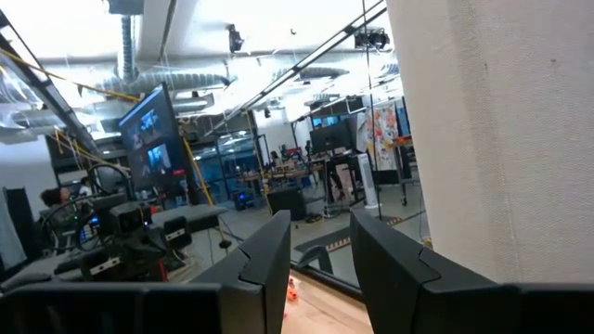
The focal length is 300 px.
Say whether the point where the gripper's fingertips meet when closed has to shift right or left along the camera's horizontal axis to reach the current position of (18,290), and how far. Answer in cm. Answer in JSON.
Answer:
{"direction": "left", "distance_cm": 4.3}

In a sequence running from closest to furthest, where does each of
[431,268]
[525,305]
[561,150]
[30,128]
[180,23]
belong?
[525,305] → [431,268] → [561,150] → [180,23] → [30,128]

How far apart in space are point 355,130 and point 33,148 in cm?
525.5

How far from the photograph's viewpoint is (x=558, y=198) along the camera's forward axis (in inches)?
6.09

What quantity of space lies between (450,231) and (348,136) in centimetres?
492.9

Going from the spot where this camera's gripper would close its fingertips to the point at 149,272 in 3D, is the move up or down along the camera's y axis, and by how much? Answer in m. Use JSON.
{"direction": "down", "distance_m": 0.158}

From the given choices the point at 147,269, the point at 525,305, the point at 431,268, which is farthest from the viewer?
the point at 147,269

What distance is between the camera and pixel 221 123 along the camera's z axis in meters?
5.430

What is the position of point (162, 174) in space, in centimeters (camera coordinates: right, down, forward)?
(-57.9, 2.3, 129.4)

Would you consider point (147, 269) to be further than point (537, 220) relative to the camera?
Yes

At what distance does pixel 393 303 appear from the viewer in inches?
2.85

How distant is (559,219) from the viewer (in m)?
0.155

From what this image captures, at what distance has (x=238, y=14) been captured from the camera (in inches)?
148.80

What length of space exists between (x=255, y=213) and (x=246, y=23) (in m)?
3.125

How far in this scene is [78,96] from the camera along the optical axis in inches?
182.80

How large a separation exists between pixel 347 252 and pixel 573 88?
10.517 feet

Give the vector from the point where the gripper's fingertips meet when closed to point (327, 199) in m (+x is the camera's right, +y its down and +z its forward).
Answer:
(0.514, 0.504, 5.068)

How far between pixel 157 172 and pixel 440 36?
4.468 ft

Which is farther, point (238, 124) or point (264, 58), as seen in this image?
point (238, 124)

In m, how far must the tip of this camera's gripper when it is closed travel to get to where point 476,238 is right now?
0.115

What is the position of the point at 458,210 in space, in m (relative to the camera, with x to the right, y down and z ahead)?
(0.100, 0.025, 0.184)

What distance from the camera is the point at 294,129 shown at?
17.745ft

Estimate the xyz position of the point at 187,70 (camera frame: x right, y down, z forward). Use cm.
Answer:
(-170.2, -154.4, 467.3)

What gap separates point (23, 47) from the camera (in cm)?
339.4

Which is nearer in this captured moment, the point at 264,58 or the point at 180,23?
the point at 180,23

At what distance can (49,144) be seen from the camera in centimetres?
478.7

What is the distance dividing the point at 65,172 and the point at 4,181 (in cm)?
85.4
